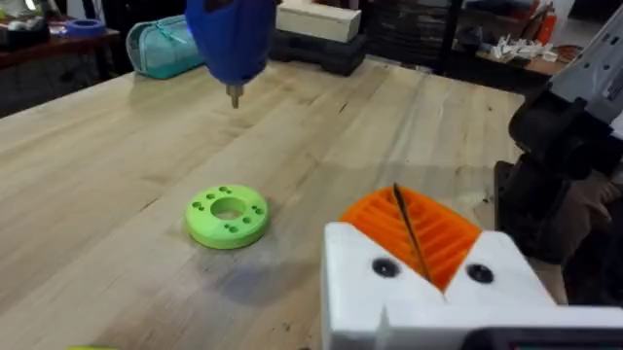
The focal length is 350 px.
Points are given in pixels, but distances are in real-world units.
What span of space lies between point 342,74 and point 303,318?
1.954 feet

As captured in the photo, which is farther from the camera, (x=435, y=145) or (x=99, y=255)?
(x=435, y=145)

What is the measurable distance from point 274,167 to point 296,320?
22.6 centimetres

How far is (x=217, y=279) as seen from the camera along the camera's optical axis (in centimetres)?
33.0

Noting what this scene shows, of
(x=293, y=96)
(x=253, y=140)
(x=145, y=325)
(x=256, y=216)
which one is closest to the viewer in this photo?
(x=145, y=325)

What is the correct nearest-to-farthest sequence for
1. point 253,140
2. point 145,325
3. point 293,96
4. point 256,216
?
point 145,325, point 256,216, point 253,140, point 293,96

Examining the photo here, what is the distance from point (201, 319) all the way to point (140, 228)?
13.0cm

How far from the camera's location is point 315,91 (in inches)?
27.45

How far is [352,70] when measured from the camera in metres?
0.806

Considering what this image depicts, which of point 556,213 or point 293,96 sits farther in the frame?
point 293,96

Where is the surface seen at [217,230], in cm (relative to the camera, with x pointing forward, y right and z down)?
(35.5, -9.1, 5.2)

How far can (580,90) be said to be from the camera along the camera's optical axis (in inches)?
13.85

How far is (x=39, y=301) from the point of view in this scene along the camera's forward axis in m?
0.294

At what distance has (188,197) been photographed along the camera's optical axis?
41.5 cm

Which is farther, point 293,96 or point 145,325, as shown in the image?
point 293,96

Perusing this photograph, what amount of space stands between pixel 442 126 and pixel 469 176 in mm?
151

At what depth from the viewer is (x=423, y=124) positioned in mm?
629

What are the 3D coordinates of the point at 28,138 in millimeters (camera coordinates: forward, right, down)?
(475, -375, -54)

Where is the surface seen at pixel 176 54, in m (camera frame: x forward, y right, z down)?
(0.678, -0.252, -0.237)

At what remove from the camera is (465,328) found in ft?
0.266

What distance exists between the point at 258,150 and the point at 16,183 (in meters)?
0.286

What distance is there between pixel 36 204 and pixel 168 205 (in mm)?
136

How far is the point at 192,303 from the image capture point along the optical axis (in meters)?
0.308
